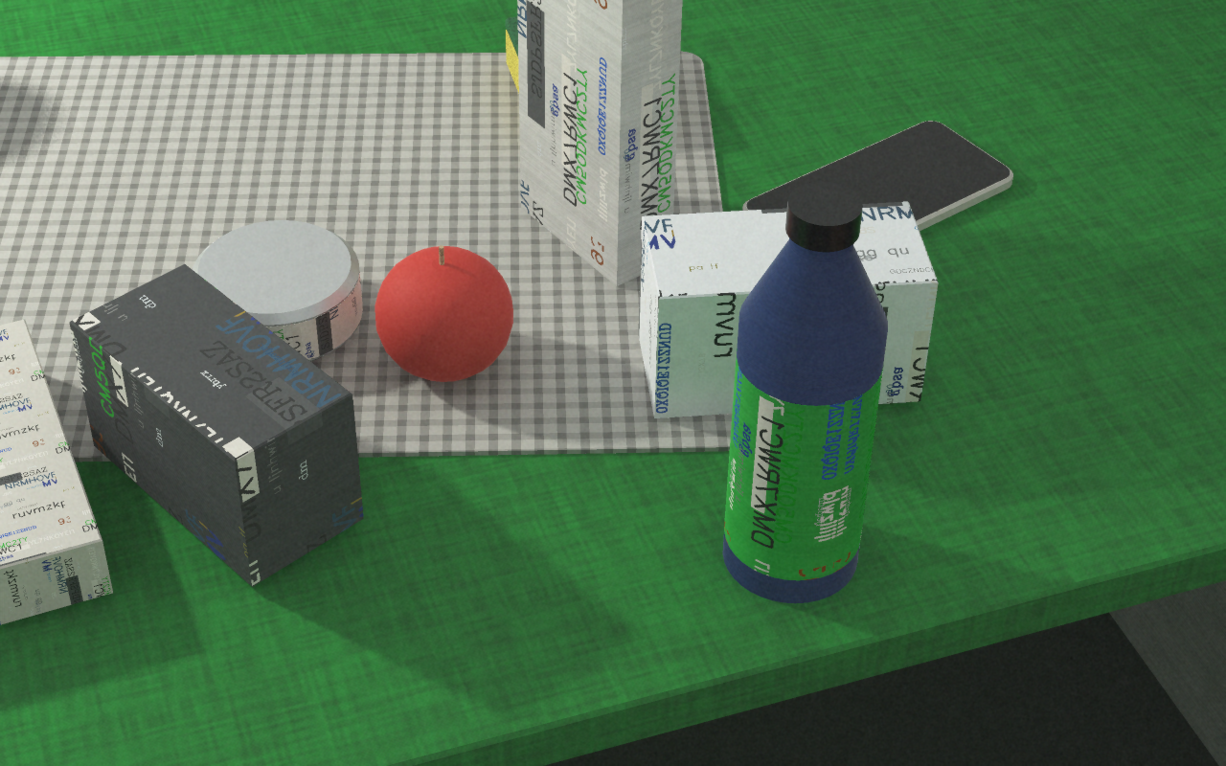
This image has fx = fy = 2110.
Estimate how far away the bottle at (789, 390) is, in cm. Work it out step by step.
Physical span ≈ 6.1 cm
Edge pixels: (733, 386), (878, 397)
Span in pixels = sqrt((878 - 733)^2 + (397 - 386)^2) = 145 px
Distance from the camera = focal length * physical span / span in pixels = 2110 * 6.1 / 145 = 88.8 cm
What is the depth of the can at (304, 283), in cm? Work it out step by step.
Physical span ≈ 8.3 cm
Edge pixels: (236, 229), (358, 325)
Span in pixels = sqrt((358 - 236)^2 + (325 - 229)^2) = 155 px
Distance from the camera = focal length * physical span / span in pixels = 2110 * 8.3 / 155 = 113.0 cm
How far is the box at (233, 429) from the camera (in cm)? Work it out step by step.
Physical span ≈ 15.3 cm
Edge pixels: (96, 307), (345, 529)
Span in pixels = sqrt((345 - 96)^2 + (529 - 307)^2) = 334 px
Distance from the camera = focal length * physical span / span in pixels = 2110 * 15.3 / 334 = 96.7 cm
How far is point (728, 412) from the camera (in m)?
1.040
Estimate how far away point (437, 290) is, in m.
1.016
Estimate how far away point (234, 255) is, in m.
1.075
